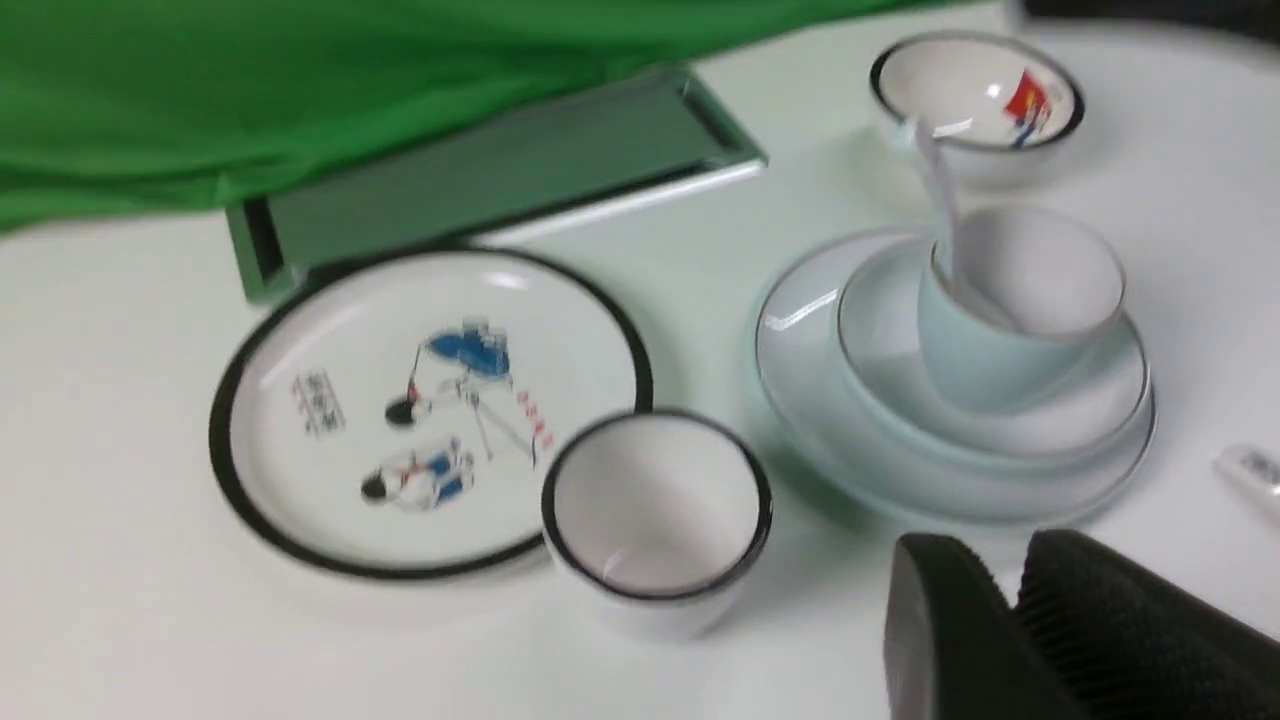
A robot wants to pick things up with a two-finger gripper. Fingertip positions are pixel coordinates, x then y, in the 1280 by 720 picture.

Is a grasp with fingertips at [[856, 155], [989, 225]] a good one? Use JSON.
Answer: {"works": true}

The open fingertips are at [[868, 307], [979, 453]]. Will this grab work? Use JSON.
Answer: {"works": false, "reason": "finger_hits_object"}

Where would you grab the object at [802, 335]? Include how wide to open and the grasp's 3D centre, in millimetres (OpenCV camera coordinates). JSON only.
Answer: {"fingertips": [[860, 194], [975, 189]], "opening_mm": 44, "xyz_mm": [103, -68, 341]}

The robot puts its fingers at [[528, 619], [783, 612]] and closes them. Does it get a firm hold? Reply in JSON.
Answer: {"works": true}

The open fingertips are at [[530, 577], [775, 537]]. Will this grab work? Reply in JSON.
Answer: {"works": true}

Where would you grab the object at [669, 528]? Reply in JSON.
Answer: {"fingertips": [[529, 548], [777, 561]]}

